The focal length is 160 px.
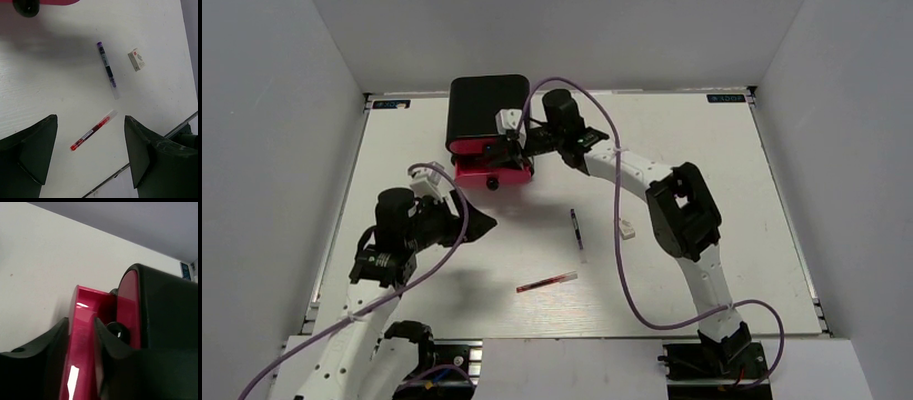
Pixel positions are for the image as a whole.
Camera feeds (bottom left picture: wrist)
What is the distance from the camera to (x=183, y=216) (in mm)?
494

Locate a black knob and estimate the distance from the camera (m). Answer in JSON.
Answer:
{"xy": [114, 328], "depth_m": 0.167}

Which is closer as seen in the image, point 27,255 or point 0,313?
point 0,313

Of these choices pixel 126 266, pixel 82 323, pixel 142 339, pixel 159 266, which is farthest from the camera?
pixel 159 266

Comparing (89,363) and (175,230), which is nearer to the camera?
(89,363)

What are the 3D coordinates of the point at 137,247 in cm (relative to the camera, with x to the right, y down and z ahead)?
(11.9, -16.6, 51.6)

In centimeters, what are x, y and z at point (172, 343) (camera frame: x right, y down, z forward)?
(6.5, 3.7, 14.6)

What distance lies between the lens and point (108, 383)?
0.209 ft

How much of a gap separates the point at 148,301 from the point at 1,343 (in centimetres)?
24.5

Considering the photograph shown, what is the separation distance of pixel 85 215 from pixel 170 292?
44.8 centimetres

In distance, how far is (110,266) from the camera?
43.5 cm

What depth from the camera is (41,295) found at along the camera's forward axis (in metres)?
0.327

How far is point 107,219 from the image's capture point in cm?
52.2

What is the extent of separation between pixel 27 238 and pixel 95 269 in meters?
0.185

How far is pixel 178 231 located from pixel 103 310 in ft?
1.428

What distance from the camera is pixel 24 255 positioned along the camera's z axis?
0.359 metres

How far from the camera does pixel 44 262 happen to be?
369 mm

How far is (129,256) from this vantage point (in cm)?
48.3
